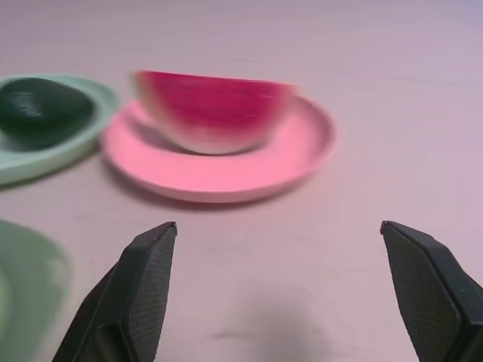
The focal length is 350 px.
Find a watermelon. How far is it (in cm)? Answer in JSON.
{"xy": [208, 115], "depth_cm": 28.0}
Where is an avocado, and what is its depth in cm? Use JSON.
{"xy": [37, 111], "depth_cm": 27.2}
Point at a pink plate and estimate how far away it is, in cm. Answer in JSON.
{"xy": [299, 146], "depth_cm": 32.3}
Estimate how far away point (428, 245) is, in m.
0.100
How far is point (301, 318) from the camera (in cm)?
19.9
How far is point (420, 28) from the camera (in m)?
0.647
